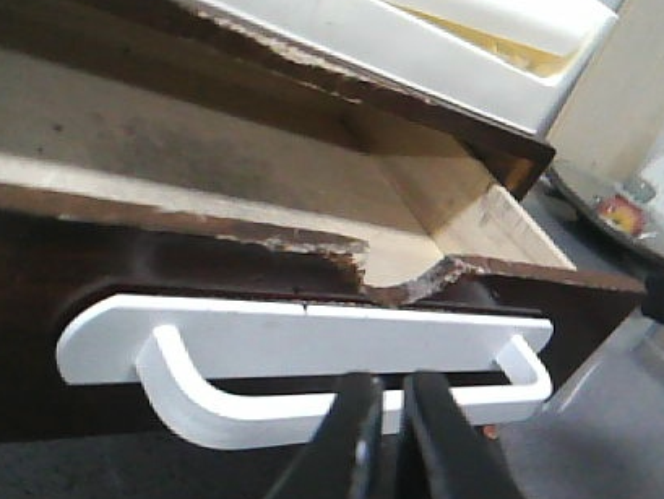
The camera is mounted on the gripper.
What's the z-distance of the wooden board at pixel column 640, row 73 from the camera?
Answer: ~115.2 cm
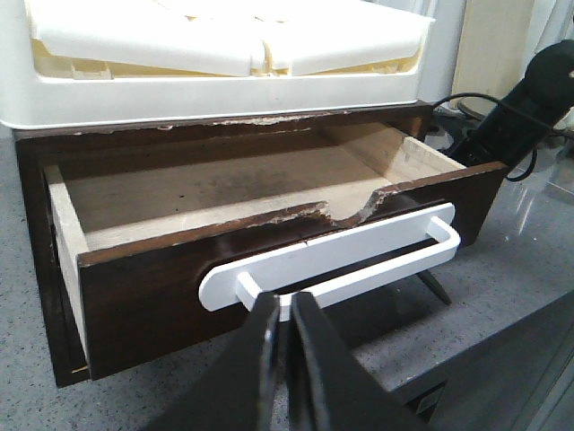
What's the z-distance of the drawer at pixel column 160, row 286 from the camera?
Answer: ~21.6 cm
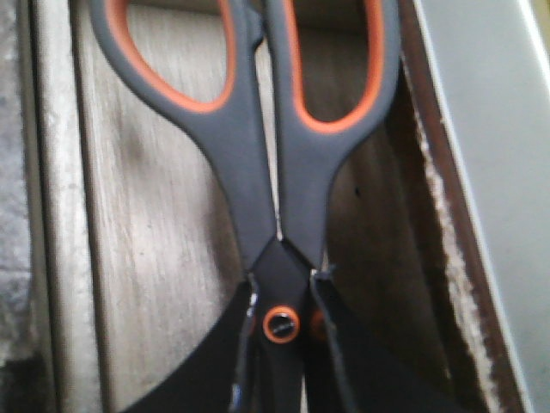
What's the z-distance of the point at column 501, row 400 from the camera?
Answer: ~10.0 cm
